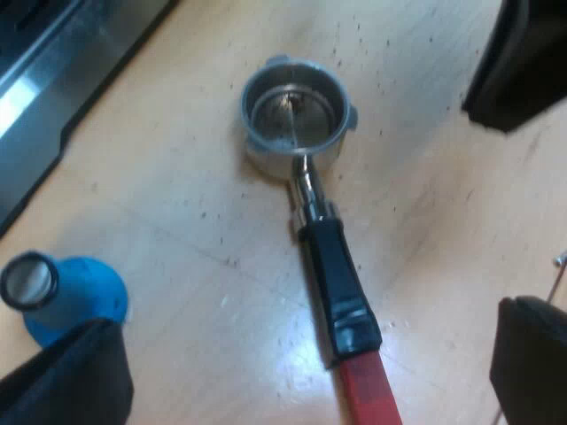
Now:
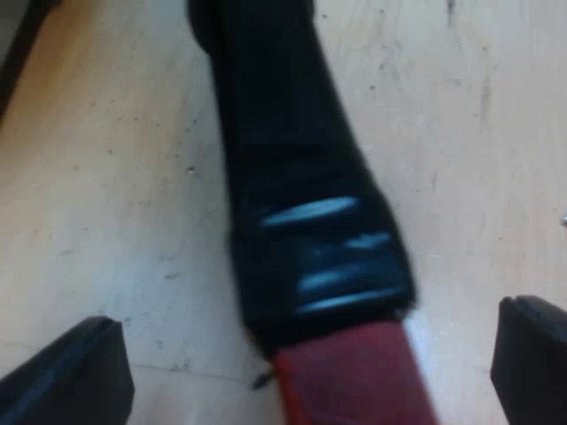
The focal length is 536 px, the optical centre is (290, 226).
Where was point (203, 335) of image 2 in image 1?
[257, 246]
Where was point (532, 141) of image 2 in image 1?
[555, 193]
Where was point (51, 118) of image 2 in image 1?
[193, 42]
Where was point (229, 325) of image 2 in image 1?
[278, 247]
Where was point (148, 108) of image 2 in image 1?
[269, 62]
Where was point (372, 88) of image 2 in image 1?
[447, 108]
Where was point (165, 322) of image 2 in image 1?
[232, 227]
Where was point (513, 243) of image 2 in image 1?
[511, 264]
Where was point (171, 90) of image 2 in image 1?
[291, 54]
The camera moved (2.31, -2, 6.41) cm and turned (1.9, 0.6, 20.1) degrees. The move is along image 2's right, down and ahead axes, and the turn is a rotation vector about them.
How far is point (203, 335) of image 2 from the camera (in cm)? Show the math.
Match in image 1: (257, 246)
Lens distortion: small
Corrected for the turn = (257, 246) rotated by (-1.9, -0.6, -20.1) degrees = (263, 275)
Disparity in x = 263 − 203 = 60 px
Pixels from centre = 263 − 290 = -27 px
Depth = (focal length × move right − pixels from centre × move ahead) / disparity = (536 × 2.31 − (-27) × 6.41) / 60 = (1238.16 − (-173.07)) / 60 = 1411.23 / 60 = 23.5 cm
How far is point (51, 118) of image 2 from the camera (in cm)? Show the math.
Match in image 1: (193, 42)
Lens distortion: small
Corrected for the turn = (193, 42) rotated by (-1.9, -0.6, -20.1) degrees = (134, 106)
Disparity in x = 134 − 51 = 83 px
Pixels from centre = 134 − 290 = -156 px
Depth = (focal length × move right − pixels from centre × move ahead) / disparity = (536 × 2.31 − (-156) × 6.41) / 83 = (1238.16 − (-999.96)) / 83 = 2238.12 / 83 = 27.0 cm
